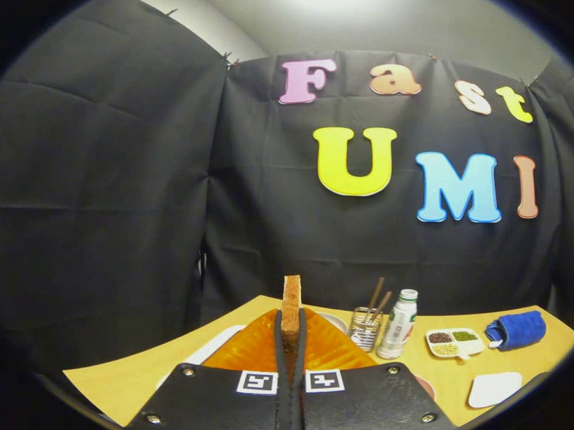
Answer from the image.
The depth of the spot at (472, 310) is 61 cm.
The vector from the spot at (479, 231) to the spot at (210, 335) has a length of 98 cm.
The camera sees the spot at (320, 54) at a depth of 96 cm.
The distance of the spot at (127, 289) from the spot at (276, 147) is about 88 cm.
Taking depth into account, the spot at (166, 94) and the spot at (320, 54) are 84 cm apart.
